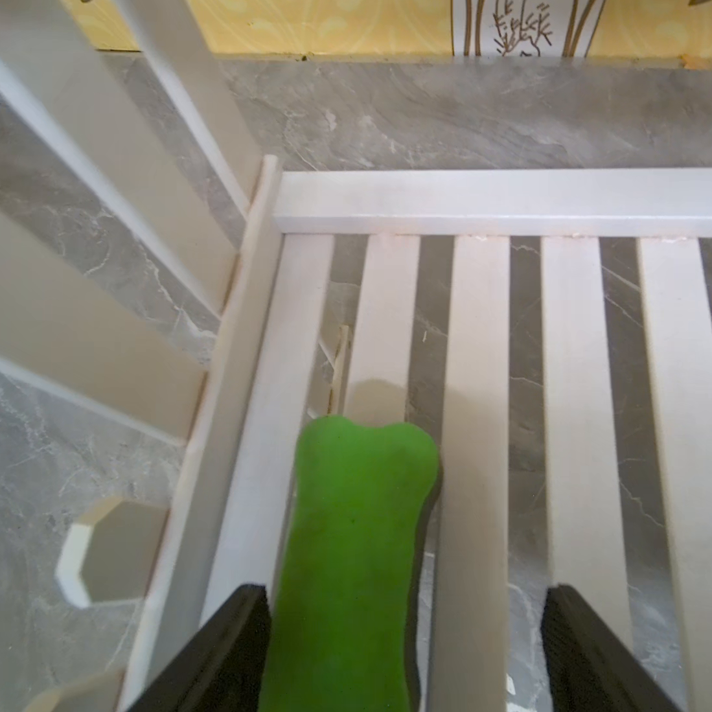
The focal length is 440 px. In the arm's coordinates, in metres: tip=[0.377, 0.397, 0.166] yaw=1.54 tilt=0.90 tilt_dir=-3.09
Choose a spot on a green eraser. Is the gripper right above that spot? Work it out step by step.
Green eraser: at (339, 692)
Going straight down, the gripper lands at: (409, 603)
Error right in the image ~ -0.010 m
Error up in the image ~ -0.012 m
Image right, in the arm's axes = (cos(yaw), sin(yaw)) = (cos(1.54), sin(1.54)) = (0.031, 1.000)
Image up, in the arm's axes = (-sin(yaw), cos(yaw)) = (-1.000, 0.031)
Move = error right * image right + error up * image up = -0.010 * (0.031, 1.000) + (-0.012) * (-1.000, 0.031) = (0.012, -0.010) m
Goal = tip + move = (0.377, 0.397) + (0.012, -0.010) = (0.389, 0.387) m
Distance to move = sqrt(0.012**2 + (-0.010)**2) = 0.016 m
Lined up (within 0.02 m)? 0.016 < 0.02, so yes
